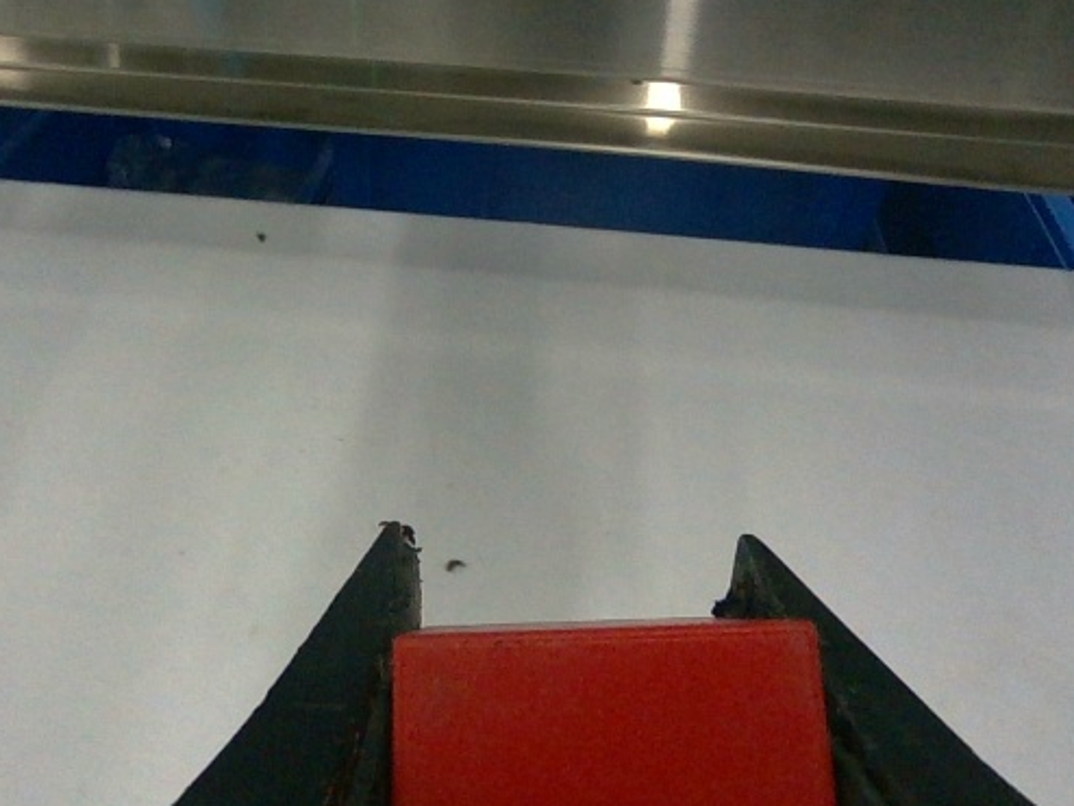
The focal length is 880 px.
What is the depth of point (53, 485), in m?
0.35
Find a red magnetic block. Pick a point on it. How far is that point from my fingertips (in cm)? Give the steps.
Where the fingertips would meet: at (569, 558), depth ≈ 10.1 cm
Red magnetic block: at (666, 744), depth ≈ 6.5 cm
Forward = object depth − fingertip depth = 6.5 − 10.1 = -3.6 cm
Right of the fingertips ≈ 0.4 cm
Down from the fingertips ≈ 0.6 cm
Straight-line distance = √(forward² + right² + down²) = √((-3.6)² + 0.4² + 0.6²) = 3.7 cm
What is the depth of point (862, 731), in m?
0.07
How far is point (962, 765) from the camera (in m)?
0.07
